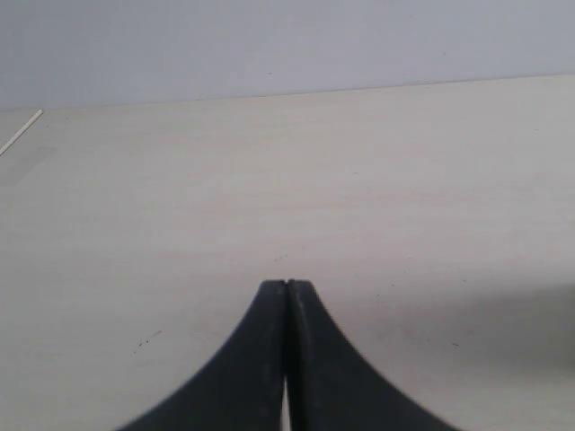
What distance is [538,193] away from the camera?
1.412 ft

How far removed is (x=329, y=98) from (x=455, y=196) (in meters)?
0.278

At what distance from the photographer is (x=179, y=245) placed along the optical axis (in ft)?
1.327

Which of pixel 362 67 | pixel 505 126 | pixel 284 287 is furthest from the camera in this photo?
pixel 362 67

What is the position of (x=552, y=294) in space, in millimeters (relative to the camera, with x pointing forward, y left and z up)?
(330, -197, -73)

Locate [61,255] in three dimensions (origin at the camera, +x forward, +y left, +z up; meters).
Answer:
(0.404, 0.203, -0.054)

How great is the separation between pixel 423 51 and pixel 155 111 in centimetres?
39.8

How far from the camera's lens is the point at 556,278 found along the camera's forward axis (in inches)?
13.46

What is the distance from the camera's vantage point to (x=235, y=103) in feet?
2.158

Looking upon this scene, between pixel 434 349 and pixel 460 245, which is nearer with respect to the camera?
pixel 434 349

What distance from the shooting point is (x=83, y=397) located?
290 mm

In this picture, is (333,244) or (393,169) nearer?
(333,244)

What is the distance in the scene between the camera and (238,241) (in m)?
0.402

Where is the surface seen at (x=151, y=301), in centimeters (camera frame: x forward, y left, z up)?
(35.2, 10.6, -8.4)

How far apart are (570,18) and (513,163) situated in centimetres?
29.7

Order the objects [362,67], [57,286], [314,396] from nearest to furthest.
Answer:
[314,396]
[57,286]
[362,67]

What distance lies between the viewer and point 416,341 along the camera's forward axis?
11.99 inches

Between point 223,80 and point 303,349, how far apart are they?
2.014 feet

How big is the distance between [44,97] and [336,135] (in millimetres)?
444

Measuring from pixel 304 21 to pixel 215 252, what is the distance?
0.370 m

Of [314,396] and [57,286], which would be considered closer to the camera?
[314,396]

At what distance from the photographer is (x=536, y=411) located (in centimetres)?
26.1

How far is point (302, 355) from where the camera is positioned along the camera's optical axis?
0.265 feet
